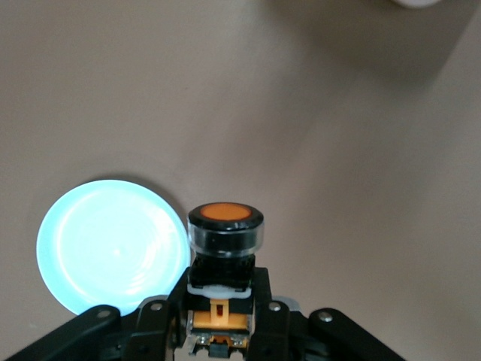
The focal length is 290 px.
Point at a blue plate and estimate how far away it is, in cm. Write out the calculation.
Position in the image: (110, 245)
Endpoints: (43, 279), (176, 214)
Size in the image = sqrt((176 - 43)**2 + (279 - 214)**2) = 148 px
Physical size ~ 18.2 cm
Depth = focal length * physical size / size in the image = 290 * 18.2 / 148 = 35.7 cm
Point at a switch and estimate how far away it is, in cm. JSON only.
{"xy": [225, 248], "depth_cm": 12.3}
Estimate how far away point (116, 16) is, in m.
0.338
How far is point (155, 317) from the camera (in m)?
0.109
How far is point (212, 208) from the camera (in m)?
0.144
